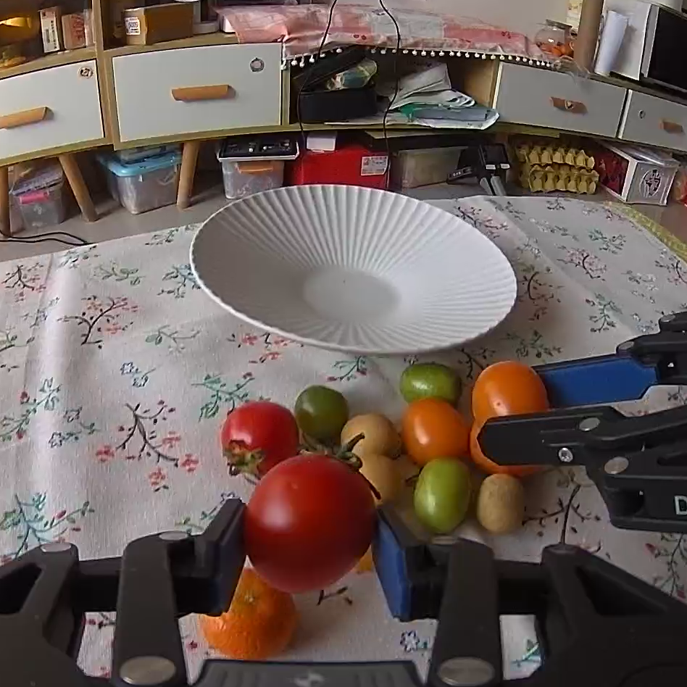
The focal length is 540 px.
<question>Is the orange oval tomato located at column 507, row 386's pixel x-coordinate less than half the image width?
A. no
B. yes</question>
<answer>A. no</answer>
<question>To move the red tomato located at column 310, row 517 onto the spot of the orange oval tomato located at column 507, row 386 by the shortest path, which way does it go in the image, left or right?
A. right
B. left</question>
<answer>A. right</answer>
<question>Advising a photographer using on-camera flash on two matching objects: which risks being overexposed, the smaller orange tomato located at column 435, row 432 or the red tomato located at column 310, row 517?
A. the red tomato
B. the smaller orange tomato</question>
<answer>A. the red tomato</answer>
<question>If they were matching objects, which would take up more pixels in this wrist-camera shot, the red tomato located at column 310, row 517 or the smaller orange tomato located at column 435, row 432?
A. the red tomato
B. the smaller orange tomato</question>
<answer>A. the red tomato</answer>
